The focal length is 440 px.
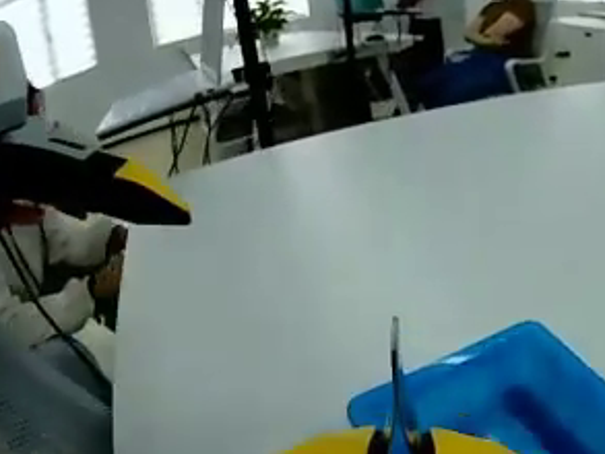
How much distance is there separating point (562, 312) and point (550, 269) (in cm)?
5.8

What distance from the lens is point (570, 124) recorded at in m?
0.63

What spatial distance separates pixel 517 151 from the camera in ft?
1.84

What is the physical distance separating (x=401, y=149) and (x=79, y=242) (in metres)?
0.76

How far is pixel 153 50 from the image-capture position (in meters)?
3.73

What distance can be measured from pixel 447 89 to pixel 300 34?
183.5 cm

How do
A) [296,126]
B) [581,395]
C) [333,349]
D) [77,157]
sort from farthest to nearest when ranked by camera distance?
[296,126]
[333,349]
[77,157]
[581,395]

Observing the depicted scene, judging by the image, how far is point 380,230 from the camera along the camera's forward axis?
44.3 centimetres

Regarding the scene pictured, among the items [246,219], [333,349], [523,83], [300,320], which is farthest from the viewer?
[523,83]

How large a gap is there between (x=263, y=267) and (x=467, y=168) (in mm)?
300

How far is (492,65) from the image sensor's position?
1808 mm

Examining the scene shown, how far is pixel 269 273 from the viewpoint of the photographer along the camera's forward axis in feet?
1.36

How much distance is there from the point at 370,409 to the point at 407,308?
142mm

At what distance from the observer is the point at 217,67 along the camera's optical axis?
72.1 centimetres

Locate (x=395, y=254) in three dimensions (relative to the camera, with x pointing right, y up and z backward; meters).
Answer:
(0.086, -0.026, -0.400)

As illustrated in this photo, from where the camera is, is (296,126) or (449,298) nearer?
(449,298)

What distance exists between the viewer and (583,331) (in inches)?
10.34

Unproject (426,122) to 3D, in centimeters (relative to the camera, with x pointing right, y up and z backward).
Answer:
(21.4, 18.4, -73.0)

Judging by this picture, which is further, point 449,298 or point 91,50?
point 91,50

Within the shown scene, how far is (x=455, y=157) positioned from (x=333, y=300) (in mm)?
319

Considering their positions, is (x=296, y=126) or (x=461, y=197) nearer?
(x=461, y=197)

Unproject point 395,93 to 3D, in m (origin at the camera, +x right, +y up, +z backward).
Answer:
(0.466, 0.695, -2.160)

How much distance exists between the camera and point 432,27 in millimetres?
2243
